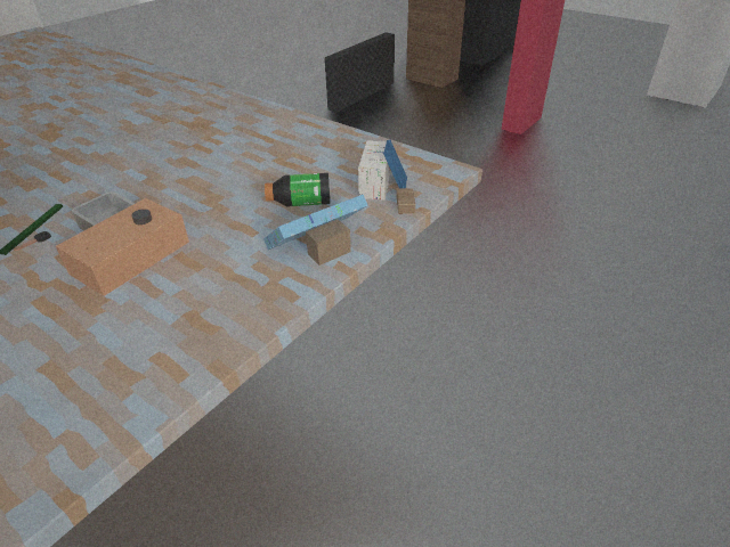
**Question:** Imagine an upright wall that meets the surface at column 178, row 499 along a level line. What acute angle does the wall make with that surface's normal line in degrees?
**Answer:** 0°

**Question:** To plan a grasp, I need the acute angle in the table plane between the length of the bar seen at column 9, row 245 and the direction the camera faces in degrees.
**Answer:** 13°

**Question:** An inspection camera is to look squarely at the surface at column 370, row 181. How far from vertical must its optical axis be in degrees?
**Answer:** 90°

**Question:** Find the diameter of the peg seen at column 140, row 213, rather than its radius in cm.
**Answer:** 2.6 cm

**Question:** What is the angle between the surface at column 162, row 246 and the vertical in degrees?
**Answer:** 0°

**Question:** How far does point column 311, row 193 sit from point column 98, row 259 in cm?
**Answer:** 33.3 cm

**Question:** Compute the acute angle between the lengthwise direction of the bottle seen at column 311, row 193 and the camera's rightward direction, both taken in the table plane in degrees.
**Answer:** 5°

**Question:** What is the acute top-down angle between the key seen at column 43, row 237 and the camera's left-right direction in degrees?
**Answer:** 51°

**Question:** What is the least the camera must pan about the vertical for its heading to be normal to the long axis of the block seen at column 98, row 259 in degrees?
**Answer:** 55°

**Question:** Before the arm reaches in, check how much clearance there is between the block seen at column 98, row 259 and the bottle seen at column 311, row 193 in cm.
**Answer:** 14.1 cm

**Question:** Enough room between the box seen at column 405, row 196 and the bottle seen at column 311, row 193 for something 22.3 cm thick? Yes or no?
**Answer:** no

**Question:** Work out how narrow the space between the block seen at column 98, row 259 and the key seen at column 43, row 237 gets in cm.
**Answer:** 10.9 cm

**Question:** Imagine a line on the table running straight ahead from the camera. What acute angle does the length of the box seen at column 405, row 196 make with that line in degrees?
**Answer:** 1°

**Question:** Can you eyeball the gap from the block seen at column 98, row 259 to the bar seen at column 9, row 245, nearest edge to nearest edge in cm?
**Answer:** 12.7 cm

